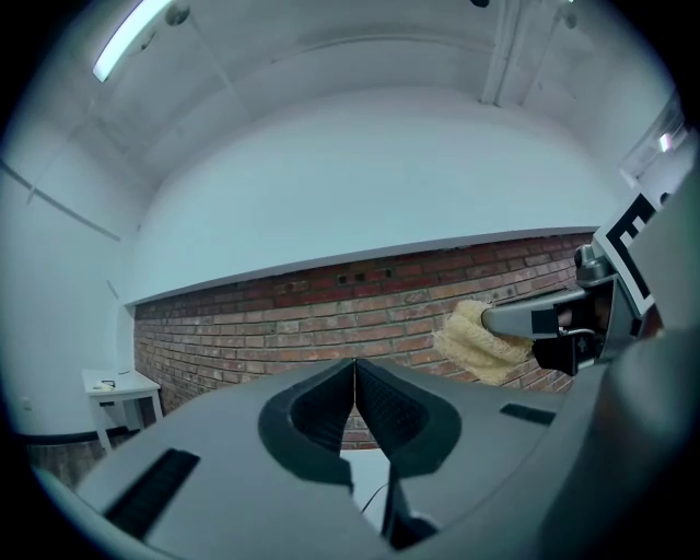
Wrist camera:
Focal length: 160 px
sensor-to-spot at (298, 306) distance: 678 mm
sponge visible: yes
